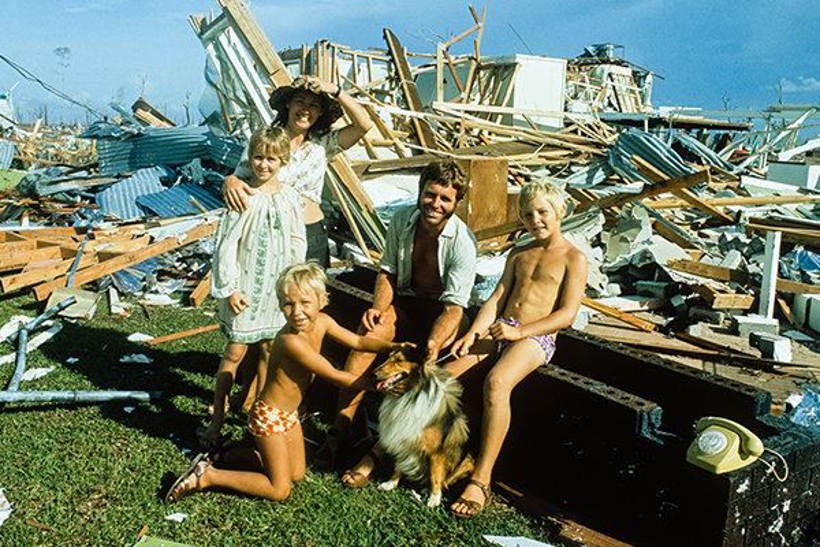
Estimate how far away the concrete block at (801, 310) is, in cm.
682.0
